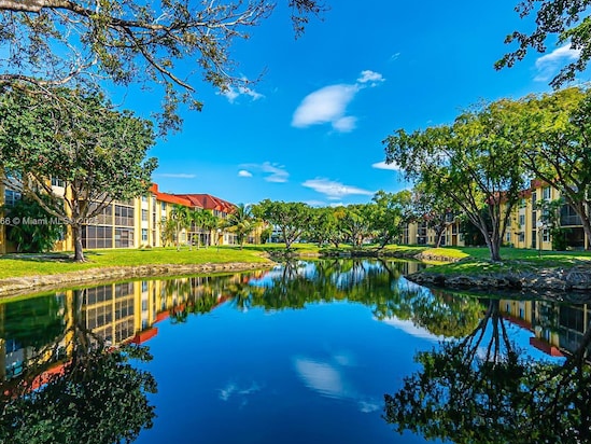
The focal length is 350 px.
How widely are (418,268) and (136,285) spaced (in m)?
24.8

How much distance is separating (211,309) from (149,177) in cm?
1834

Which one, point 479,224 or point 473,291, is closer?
point 473,291

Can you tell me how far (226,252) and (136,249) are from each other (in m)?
11.6

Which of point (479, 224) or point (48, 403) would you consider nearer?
point (48, 403)

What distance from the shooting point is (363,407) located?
6114 millimetres

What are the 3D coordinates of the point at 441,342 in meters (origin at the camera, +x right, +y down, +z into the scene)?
(4.31, 3.52, 10.04)

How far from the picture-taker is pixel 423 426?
5.44 m

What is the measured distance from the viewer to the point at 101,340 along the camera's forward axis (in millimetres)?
10336

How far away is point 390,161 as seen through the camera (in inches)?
971

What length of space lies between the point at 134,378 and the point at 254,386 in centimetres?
259

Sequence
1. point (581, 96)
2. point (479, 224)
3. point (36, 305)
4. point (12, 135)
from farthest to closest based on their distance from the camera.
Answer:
point (479, 224)
point (12, 135)
point (581, 96)
point (36, 305)

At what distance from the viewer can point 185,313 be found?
1459 centimetres

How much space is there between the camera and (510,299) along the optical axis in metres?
16.4

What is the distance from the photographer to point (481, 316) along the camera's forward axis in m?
13.1

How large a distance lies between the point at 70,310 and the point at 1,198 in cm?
2372

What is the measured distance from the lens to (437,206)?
163 ft

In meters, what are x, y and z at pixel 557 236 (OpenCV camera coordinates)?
(29.08, 1.61, 37.59)

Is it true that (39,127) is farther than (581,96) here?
Yes

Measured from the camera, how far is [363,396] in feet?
21.7

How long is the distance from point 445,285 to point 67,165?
25.8m

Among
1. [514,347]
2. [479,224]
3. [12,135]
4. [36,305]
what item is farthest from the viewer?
[479,224]

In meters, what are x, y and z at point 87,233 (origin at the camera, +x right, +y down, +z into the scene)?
(-23.41, 1.28, 39.90)
